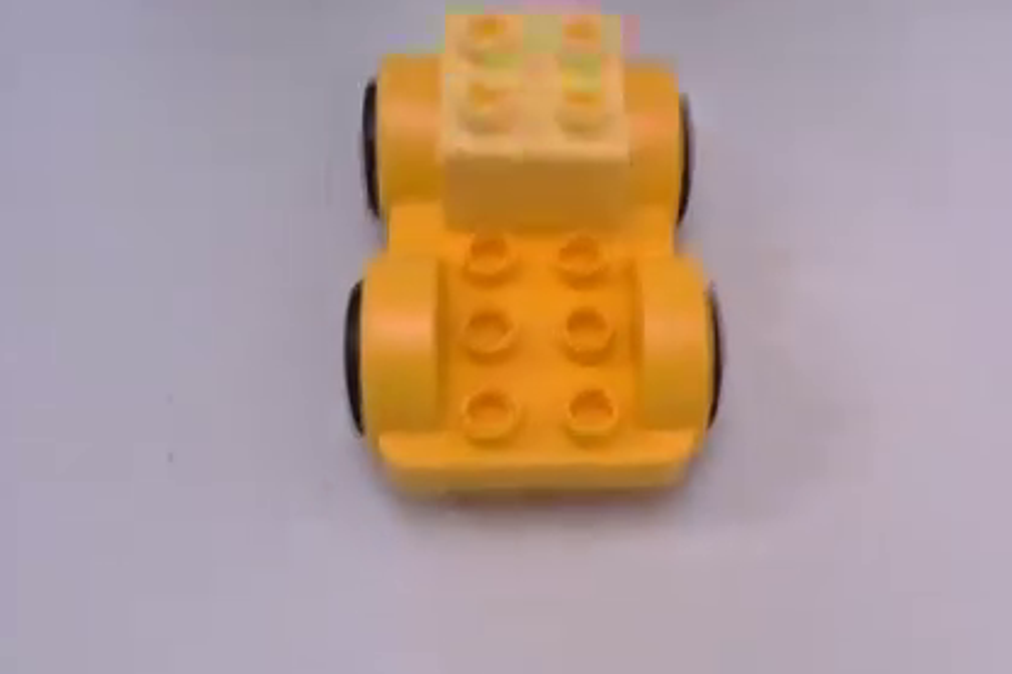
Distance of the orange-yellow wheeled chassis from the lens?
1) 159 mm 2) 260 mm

1

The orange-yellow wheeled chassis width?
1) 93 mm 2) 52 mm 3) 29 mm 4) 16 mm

2

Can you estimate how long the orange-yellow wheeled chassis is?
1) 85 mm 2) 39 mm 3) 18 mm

1

